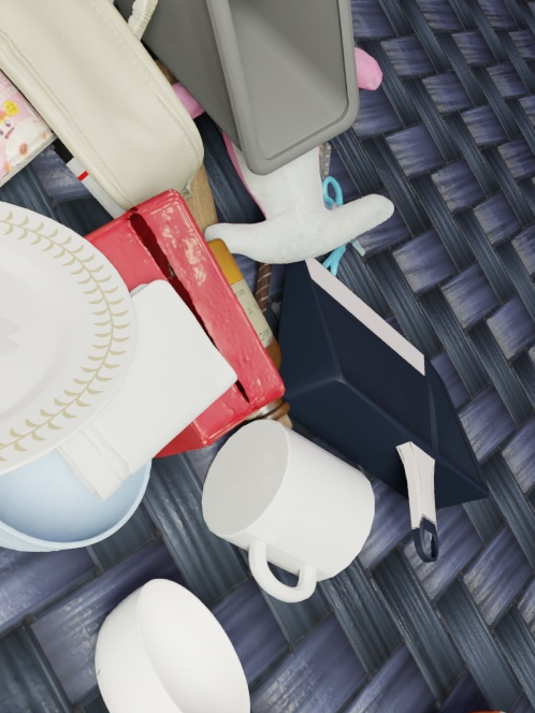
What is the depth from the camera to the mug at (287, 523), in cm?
71.4
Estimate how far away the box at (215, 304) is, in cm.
66.3
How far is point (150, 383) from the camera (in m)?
0.555
